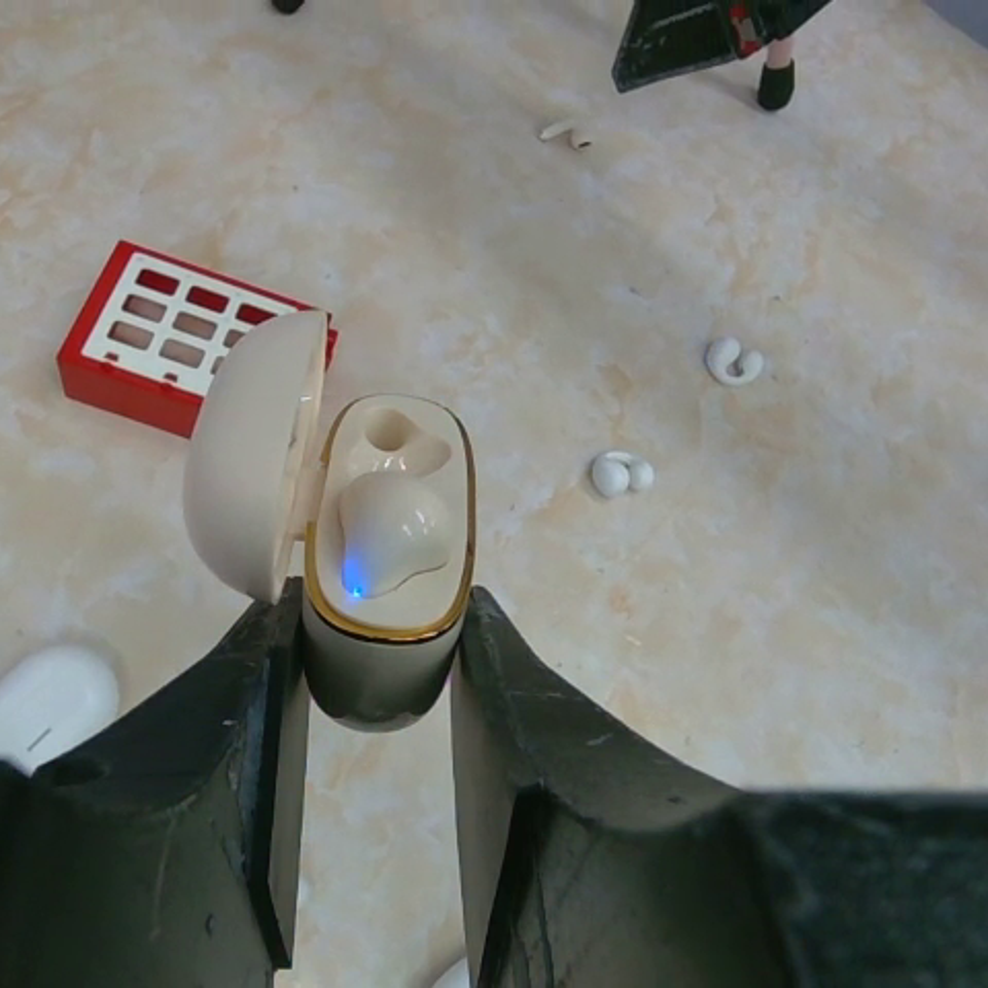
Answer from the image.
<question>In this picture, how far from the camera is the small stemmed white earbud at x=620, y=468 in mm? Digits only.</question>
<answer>398</answer>
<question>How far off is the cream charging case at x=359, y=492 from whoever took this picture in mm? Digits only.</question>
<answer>113</answer>
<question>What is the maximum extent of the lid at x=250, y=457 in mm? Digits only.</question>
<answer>39</answer>
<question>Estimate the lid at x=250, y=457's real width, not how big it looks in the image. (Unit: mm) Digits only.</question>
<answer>16</answer>
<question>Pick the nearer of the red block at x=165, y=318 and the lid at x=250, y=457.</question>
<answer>lid</answer>
